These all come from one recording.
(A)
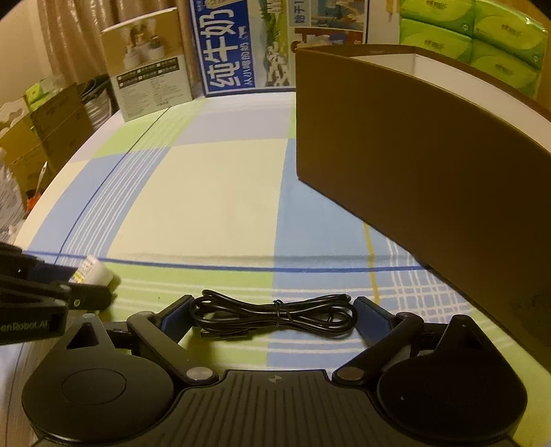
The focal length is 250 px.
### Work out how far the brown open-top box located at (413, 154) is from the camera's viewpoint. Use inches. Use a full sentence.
The camera sees the brown open-top box located at (413, 154) at a depth of 5.0 in.

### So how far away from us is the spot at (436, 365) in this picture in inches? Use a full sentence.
The estimated depth of the spot at (436, 365) from the camera is 2.1 in.

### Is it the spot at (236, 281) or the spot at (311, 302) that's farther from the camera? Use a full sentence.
Between the spot at (236, 281) and the spot at (311, 302), the object deeper in the scene is the spot at (236, 281).

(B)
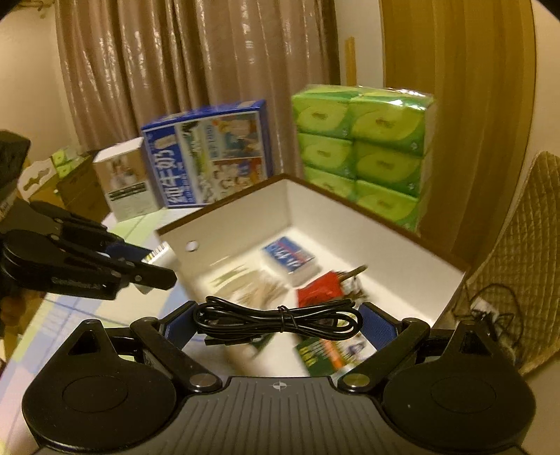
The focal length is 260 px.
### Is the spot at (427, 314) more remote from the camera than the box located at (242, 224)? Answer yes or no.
no

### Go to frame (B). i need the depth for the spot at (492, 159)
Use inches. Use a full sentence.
From where the picture was taken, the spot at (492, 159) is about 20.9 in away.

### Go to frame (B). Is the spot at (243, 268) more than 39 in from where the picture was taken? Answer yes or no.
no

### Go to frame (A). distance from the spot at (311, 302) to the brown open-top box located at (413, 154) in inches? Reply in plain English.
Straight-line distance, the spot at (311, 302) to the brown open-top box located at (413, 154): 4.2 in.

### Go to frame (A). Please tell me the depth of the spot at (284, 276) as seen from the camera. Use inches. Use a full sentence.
In camera coordinates, the spot at (284, 276) has a depth of 6.8 in.

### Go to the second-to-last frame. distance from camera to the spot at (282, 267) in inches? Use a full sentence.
From the look of it, the spot at (282, 267) is 7.0 in from the camera.

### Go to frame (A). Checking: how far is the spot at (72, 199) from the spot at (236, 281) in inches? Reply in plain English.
Straight-line distance, the spot at (72, 199) to the spot at (236, 281): 9.8 in.

